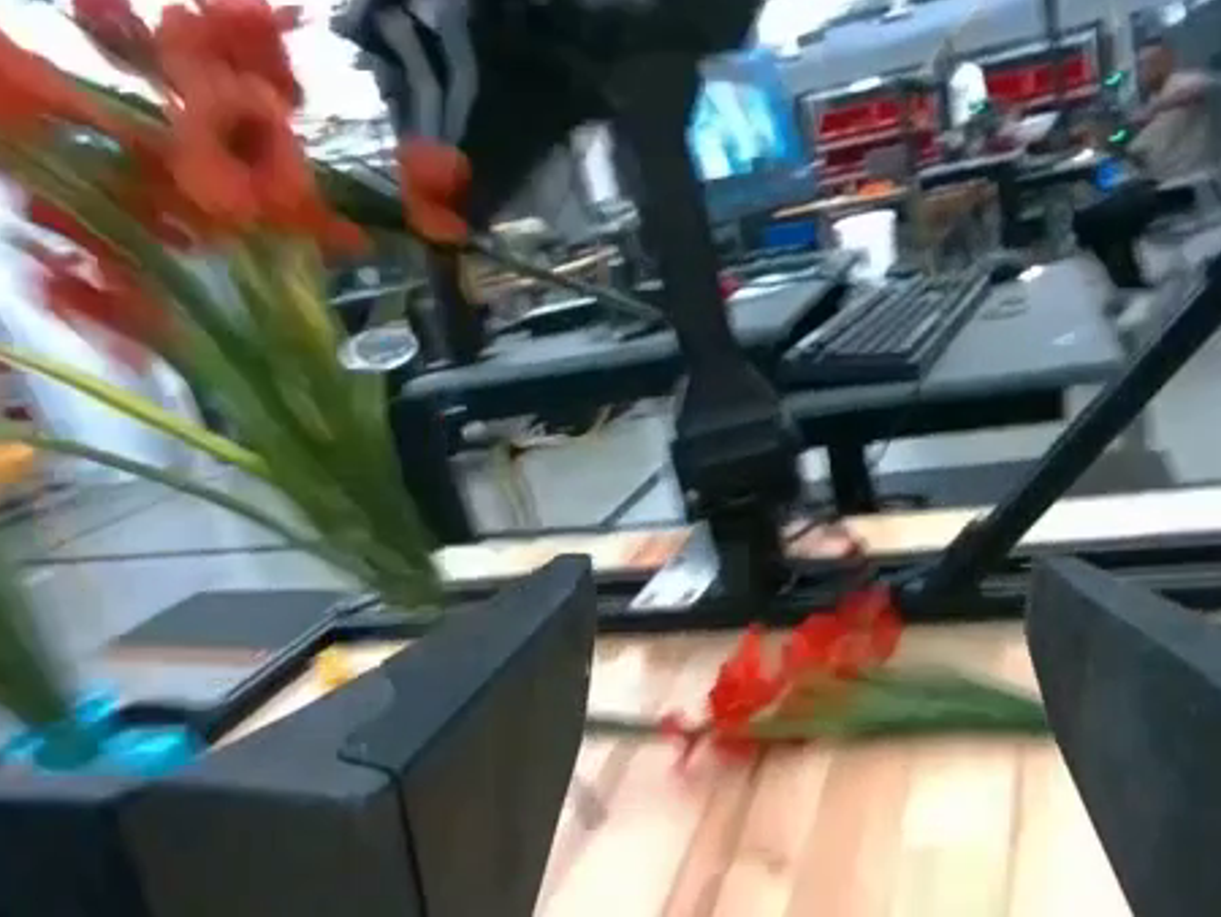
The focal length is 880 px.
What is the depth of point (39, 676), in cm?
40.8
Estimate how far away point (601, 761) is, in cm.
50.1
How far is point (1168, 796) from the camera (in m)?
0.08
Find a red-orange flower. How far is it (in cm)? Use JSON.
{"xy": [435, 166], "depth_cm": 27.7}
